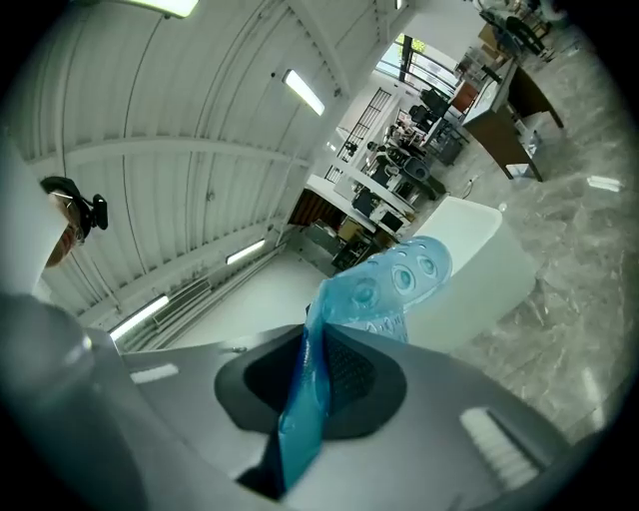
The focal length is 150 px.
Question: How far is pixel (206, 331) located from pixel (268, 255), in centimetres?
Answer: 282.7 centimetres

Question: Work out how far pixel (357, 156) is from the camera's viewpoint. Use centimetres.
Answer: 732.2 centimetres

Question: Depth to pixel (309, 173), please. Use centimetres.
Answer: 363.9 centimetres

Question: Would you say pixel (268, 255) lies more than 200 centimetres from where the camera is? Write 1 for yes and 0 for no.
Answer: 1

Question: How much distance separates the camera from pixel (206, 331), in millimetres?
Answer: 2770 millimetres

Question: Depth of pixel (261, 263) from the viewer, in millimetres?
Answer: 4628 millimetres

